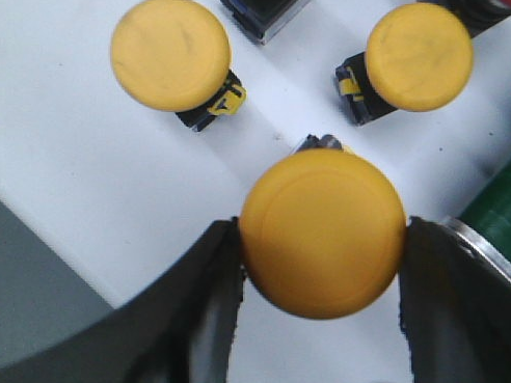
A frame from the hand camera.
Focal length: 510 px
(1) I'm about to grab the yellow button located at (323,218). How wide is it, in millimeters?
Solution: roughly 39 millimeters
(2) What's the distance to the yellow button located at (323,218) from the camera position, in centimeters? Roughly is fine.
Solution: roughly 12 centimeters
